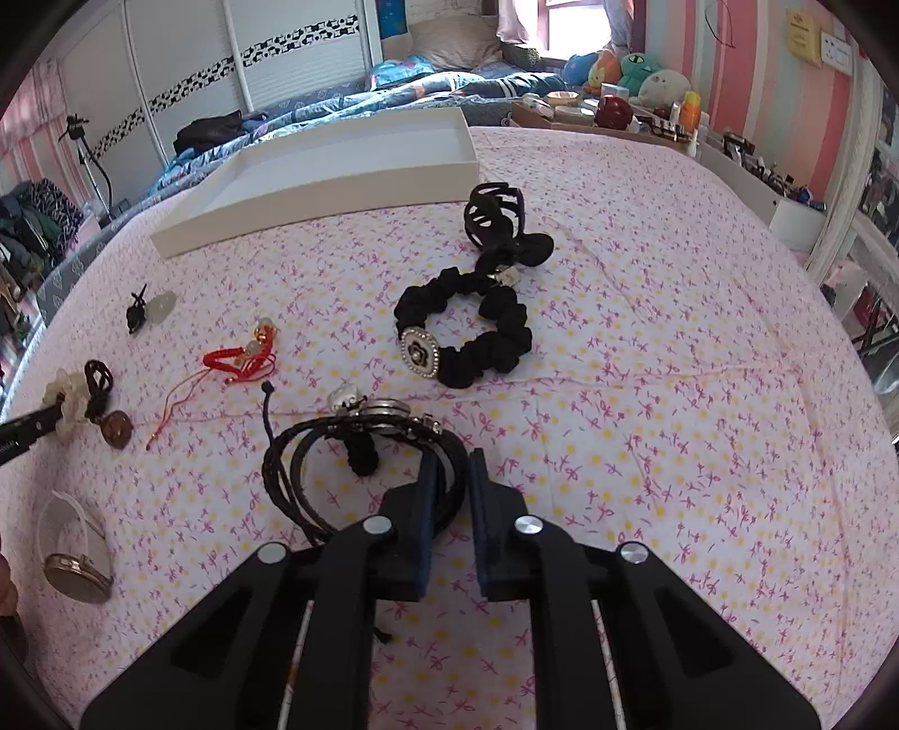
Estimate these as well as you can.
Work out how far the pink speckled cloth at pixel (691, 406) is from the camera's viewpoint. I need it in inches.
About 5.3 in from the camera.
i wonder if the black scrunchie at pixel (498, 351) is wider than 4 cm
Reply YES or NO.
YES.
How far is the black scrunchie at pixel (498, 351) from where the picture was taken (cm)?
It's roughly 14.5 cm from the lens.
